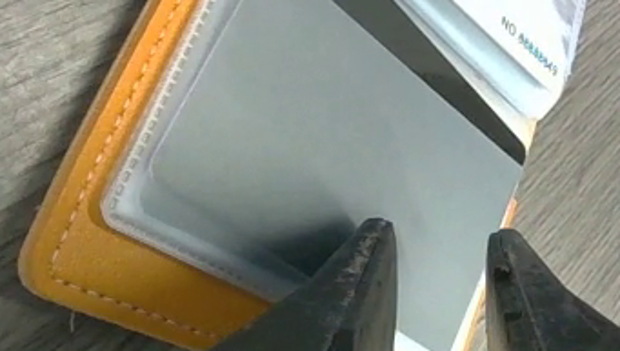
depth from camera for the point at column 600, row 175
22.5 centimetres
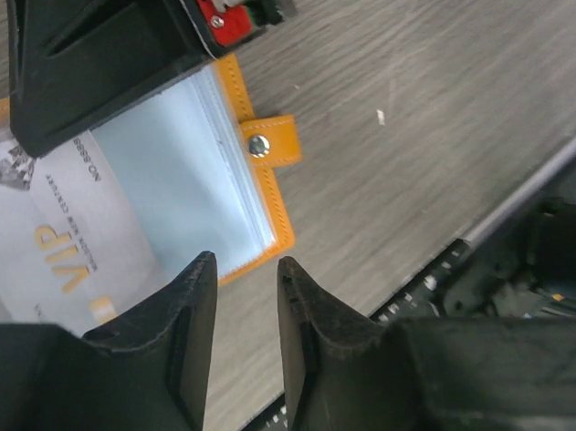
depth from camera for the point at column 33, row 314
14.3 centimetres
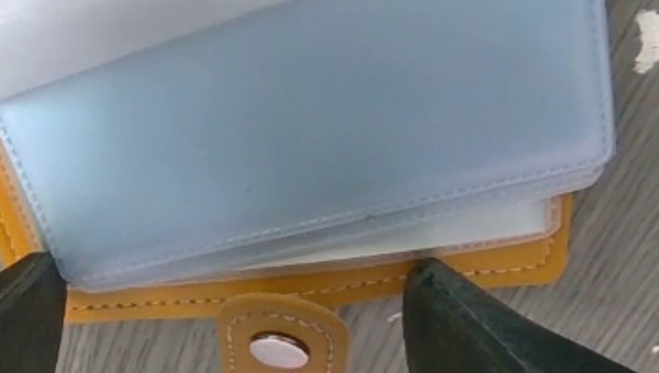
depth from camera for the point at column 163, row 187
12.5 centimetres
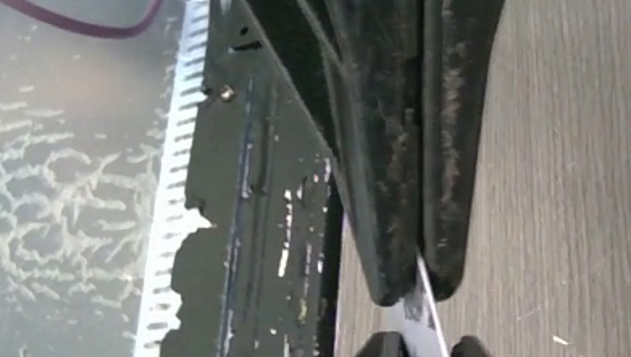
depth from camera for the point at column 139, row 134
49.0 centimetres
